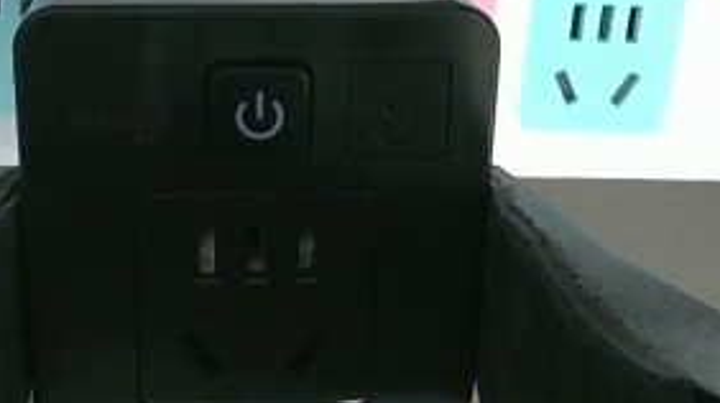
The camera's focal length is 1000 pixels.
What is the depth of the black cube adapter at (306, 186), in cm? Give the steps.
Physical size ~ 5.7 cm
Edges: (24, 186), (486, 186)
Size in pixels = 486 - 24 = 462 px
Distance = focal length * physical size / size in pixels = 1000 * 5.7 / 462 = 12.3 cm
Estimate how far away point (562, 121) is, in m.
0.214
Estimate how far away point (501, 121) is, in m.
0.212
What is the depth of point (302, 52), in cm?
11.9
